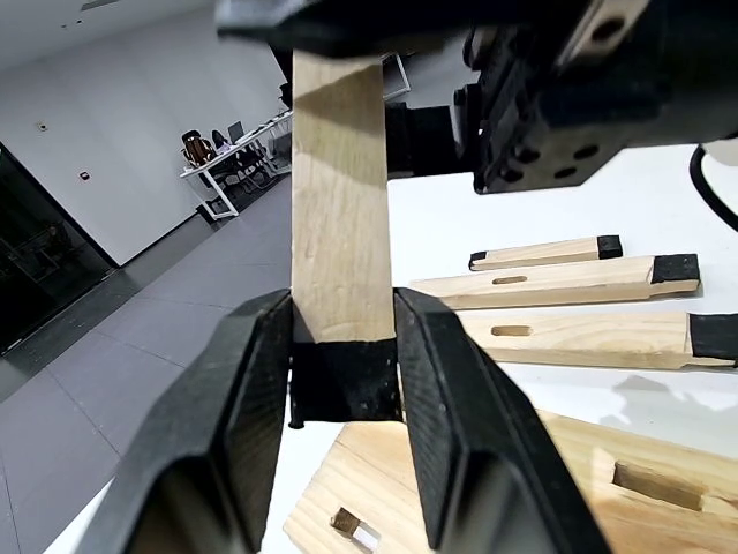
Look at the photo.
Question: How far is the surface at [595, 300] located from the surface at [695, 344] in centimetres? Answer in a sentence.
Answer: The distance is about 8.2 cm.

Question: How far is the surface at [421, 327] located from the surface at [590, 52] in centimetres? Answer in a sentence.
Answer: The distance is about 6.7 cm.

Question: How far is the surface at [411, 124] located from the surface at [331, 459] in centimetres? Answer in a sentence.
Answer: The distance is about 21.3 cm.

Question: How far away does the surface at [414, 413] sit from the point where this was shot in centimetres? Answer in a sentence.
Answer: The depth is 7.7 cm.

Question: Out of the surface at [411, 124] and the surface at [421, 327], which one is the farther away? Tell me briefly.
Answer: Probably the surface at [411, 124].

